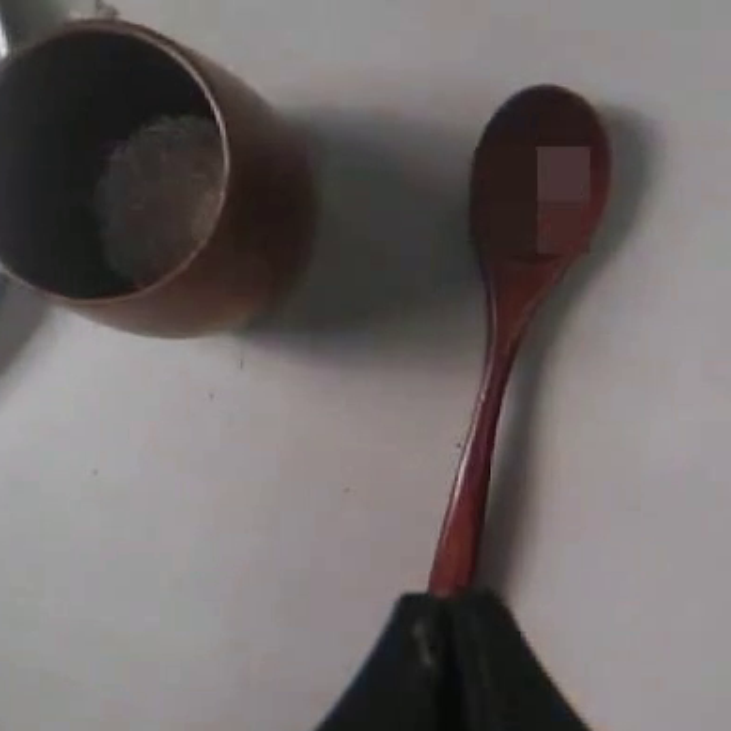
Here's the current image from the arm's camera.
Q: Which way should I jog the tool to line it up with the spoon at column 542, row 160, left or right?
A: right
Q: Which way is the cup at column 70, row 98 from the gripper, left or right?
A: left
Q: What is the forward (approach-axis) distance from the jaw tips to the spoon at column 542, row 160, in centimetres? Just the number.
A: 17.7
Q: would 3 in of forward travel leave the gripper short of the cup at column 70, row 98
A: yes
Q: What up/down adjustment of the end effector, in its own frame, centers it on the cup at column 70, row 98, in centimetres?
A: up 6.4
